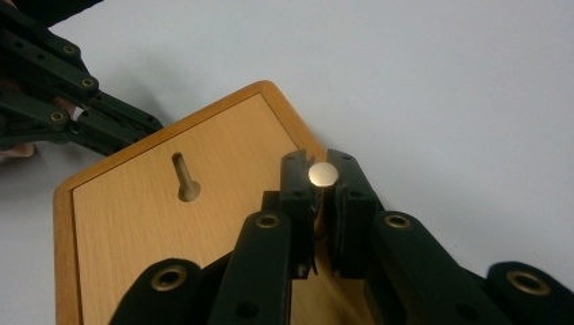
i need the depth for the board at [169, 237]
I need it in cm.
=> Close to 9.7 cm.
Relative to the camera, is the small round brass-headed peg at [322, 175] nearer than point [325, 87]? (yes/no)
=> yes
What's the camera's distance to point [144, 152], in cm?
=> Looks like 13.2 cm.
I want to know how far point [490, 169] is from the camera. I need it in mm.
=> I'd estimate 153 mm.
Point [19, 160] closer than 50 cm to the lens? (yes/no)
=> yes
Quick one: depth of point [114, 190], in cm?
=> I'd estimate 12.0 cm.
